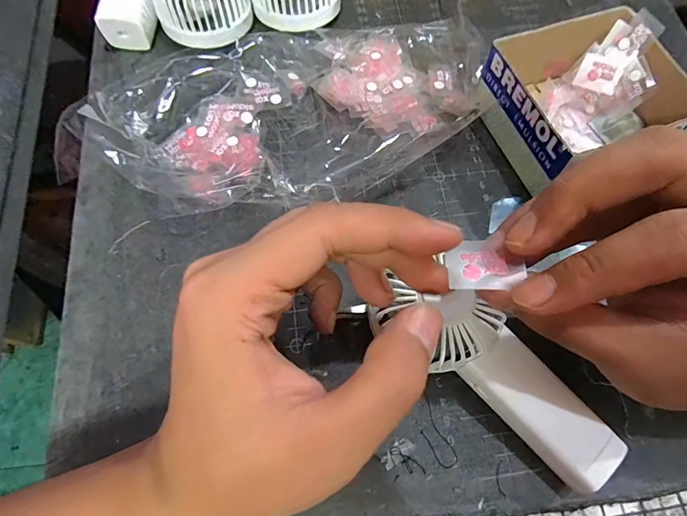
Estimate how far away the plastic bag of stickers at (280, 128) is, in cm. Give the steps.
Opposite edges: (84, 133), (482, 106)
Physical size ≈ 26.1 cm
Size in pixels = sqrt((482 - 84)^2 + (133 - 106)^2) = 399 px
Focal length ≈ 400 px
Depth = focal length * physical size / size in pixels = 400 * 26.1 / 399 = 26.2 cm
